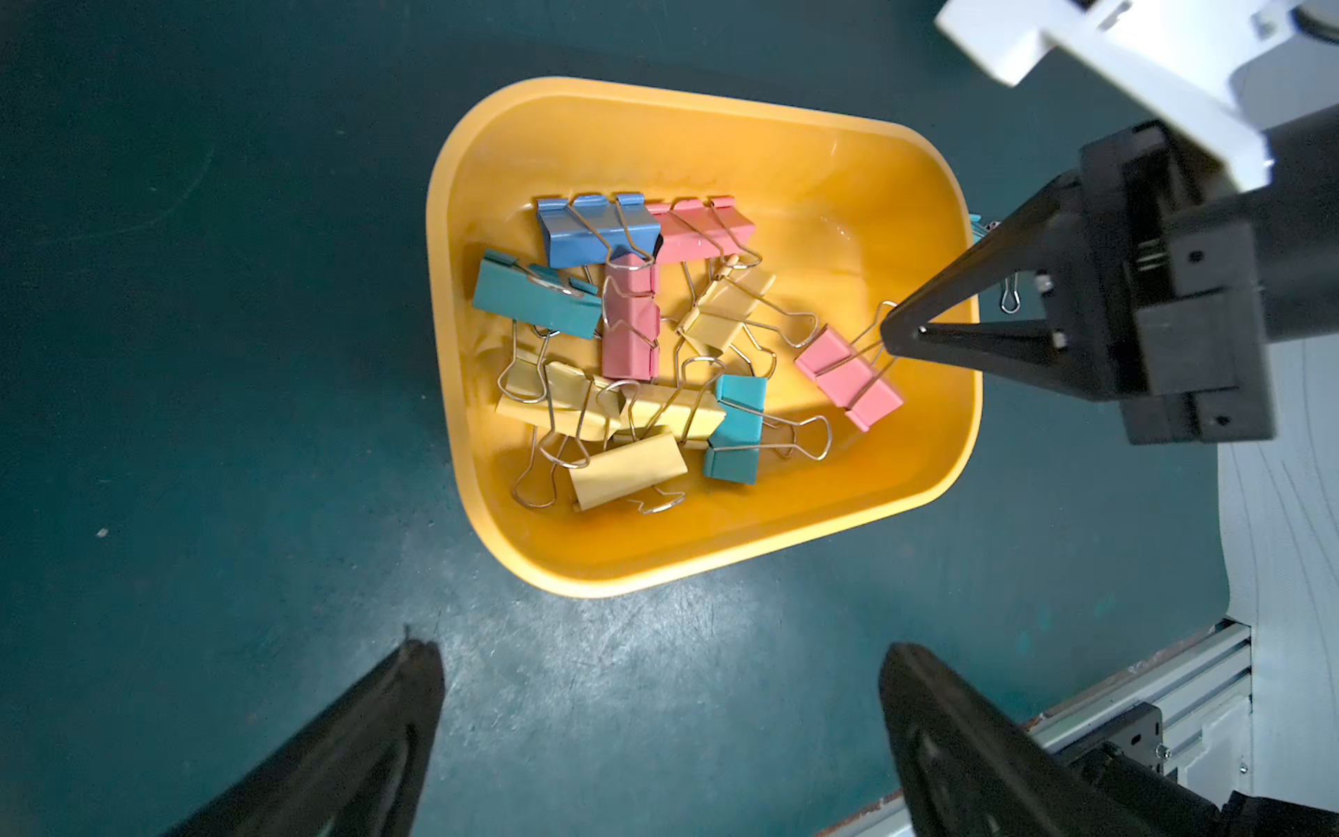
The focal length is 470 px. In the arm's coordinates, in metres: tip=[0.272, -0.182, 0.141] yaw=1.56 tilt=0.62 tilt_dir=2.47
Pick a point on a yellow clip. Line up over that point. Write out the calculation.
Yellow clip: at (644, 463)
Spot straight below the gripper: (583, 569)
Gap right in the image ≈ 0.036 m
Gap up in the image ≈ 0.028 m
Image right, in the arm's axes = (cos(yaw), sin(yaw)) = (cos(1.56), sin(1.56)) = (0.011, 1.000)
Image up, in the arm's axes = (-sin(yaw), cos(yaw)) = (-1.000, 0.011)
Move = gap right × image right + gap up × image up = 0.036 × (0.011, 1.000) + 0.028 × (-1.000, 0.011) = (-0.028, 0.036) m
New position = tip + move = (0.272, -0.182) + (-0.028, 0.036) = (0.244, -0.146) m
Distance to move = √((-0.028)² + 0.036²) = 0.046 m
Lined up already (within 0.02 m)? 0.046 ≥ 0.02, so no
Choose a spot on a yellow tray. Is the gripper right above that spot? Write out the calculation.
Yellow tray: at (844, 187)
Spot straight below the gripper: (583, 569)
Gap right in the image ≈ 0.146 m
Gap up in the image ≈ 0.158 m
Image right, in the arm's axes = (cos(yaw), sin(yaw)) = (cos(1.56), sin(1.56)) = (0.011, 1.000)
Image up, in the arm's axes = (-sin(yaw), cos(yaw)) = (-1.000, 0.011)
Move = gap right × image right + gap up × image up = 0.146 × (0.011, 1.000) + 0.158 × (-1.000, 0.011) = (-0.156, 0.148) m
New position = tip + move = (0.272, -0.182) + (-0.156, 0.148) = (0.116, -0.034) m
Distance to move = √((-0.156)² + 0.148²) = 0.215 m
Lined up (within 0.02 m)? 0.215 ≥ 0.02, so no
